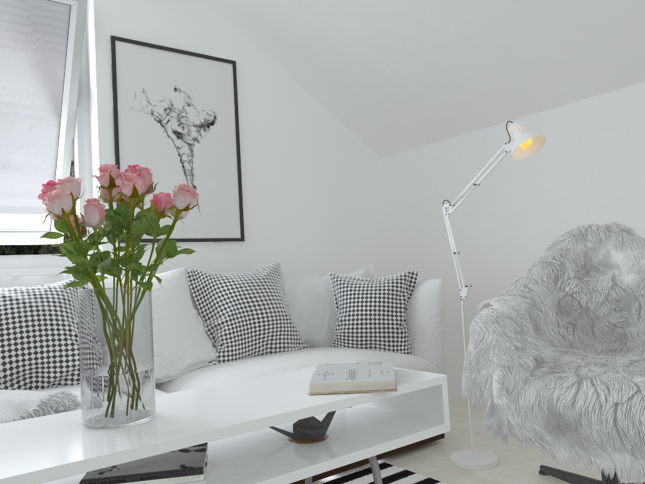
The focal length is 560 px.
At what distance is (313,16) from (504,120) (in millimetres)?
1208

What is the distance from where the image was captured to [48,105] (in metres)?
2.84

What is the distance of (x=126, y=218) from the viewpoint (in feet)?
4.15

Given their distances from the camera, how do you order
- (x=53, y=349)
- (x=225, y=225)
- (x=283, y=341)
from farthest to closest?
(x=225, y=225) > (x=283, y=341) > (x=53, y=349)

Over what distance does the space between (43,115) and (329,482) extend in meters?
2.25

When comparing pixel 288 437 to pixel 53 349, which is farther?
pixel 53 349

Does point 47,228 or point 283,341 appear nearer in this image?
point 283,341

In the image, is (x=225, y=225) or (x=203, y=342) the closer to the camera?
(x=203, y=342)

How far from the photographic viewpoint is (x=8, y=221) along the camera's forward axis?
9.77 feet

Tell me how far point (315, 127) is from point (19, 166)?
1.74 metres

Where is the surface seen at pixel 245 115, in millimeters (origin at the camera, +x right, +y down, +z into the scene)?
(-461, -755, 3338)

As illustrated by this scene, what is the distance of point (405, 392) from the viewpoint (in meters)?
1.52

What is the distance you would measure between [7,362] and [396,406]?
1.39 meters

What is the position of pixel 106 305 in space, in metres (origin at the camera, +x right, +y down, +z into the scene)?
(-0.48, 0.14, 1.23)

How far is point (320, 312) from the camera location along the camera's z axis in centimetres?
288

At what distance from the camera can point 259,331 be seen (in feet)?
8.42

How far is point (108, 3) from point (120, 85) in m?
0.43

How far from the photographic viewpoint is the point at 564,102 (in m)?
2.87

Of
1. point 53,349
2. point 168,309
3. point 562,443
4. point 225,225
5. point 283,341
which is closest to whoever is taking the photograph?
point 562,443

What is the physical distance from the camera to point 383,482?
2176 mm

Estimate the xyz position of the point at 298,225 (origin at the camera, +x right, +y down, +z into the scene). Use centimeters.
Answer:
(-15, -10, 351)

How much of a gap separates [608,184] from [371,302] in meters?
1.29

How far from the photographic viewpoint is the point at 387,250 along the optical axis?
395 centimetres
